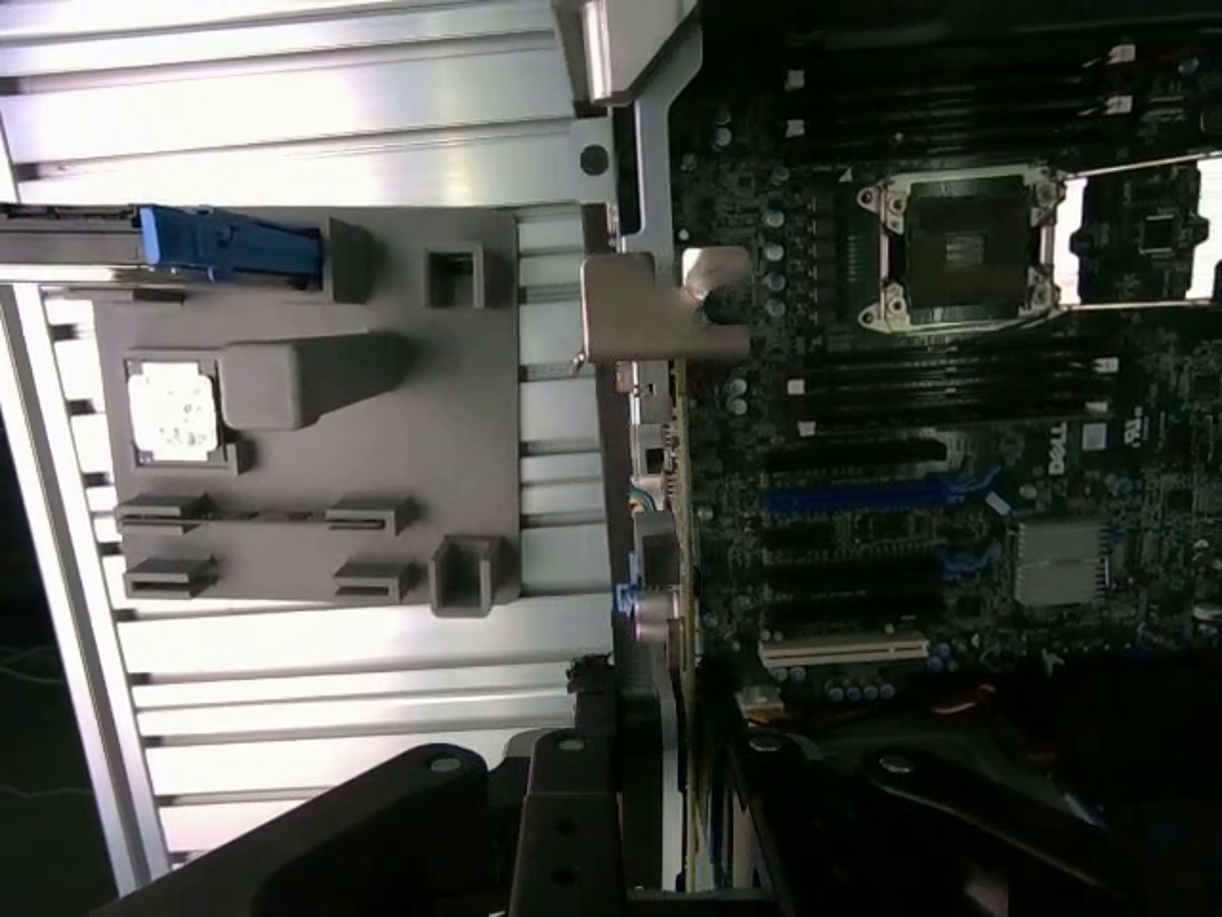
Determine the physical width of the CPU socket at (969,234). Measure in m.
0.080 m
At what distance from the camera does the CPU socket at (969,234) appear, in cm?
35.4 cm
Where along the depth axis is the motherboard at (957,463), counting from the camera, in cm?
37.9 cm
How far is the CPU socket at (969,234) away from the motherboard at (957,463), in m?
0.111 m
